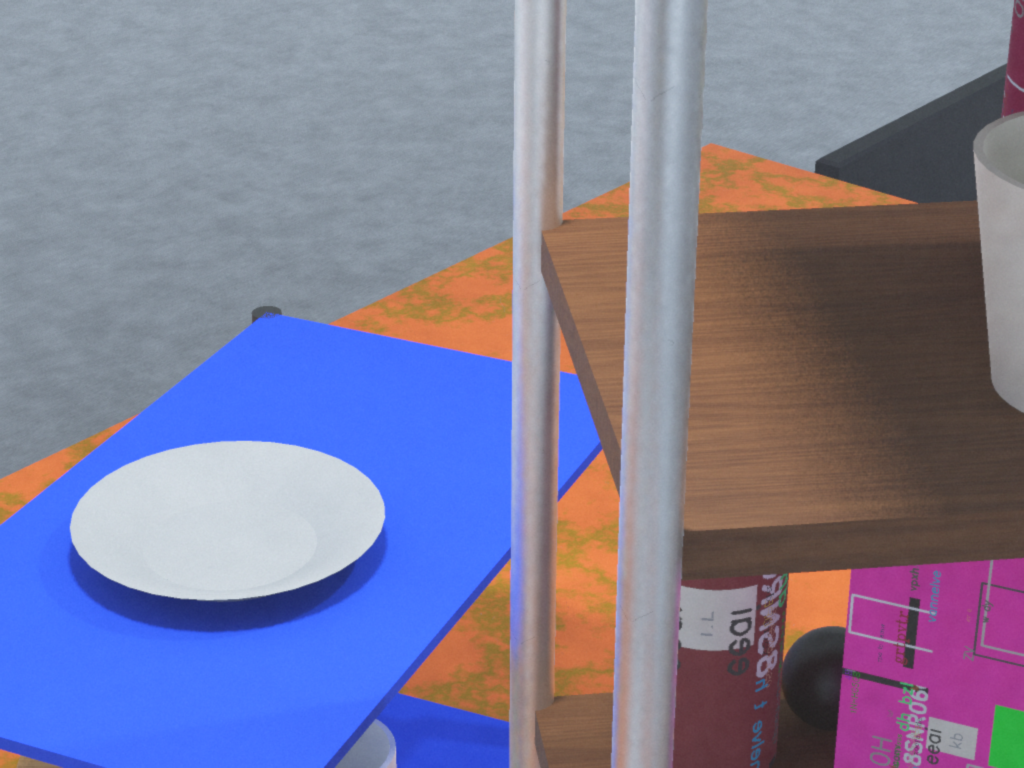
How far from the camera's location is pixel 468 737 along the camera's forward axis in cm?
133.0

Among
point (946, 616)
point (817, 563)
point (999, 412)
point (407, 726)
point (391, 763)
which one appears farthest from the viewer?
point (407, 726)

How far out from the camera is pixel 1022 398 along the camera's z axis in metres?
0.733

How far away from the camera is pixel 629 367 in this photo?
638mm

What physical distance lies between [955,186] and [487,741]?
5.462ft

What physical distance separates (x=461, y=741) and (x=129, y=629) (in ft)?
1.197

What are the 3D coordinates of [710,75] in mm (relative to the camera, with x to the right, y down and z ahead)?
(418, -650, 4868)

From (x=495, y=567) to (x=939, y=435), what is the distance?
0.366 meters

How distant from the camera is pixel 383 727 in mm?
1189

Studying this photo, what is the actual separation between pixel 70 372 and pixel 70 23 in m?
1.743

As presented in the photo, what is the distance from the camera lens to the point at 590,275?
828mm

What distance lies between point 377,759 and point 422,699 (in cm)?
16.3

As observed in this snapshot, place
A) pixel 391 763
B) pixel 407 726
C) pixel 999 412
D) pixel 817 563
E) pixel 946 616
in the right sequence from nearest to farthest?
pixel 817 563 < pixel 999 412 < pixel 946 616 < pixel 391 763 < pixel 407 726

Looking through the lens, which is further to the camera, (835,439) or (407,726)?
(407,726)

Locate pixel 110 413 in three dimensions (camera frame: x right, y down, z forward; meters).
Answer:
(-0.608, 0.045, 3.498)

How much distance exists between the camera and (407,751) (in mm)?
1317

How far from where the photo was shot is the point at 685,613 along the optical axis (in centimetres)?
86.8

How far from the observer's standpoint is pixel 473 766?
1305mm

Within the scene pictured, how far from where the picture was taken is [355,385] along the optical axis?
1.210 m

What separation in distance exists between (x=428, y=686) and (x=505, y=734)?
0.242ft

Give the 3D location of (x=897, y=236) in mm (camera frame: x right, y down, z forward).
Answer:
(144, -55, 861)

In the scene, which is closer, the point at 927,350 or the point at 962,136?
the point at 927,350
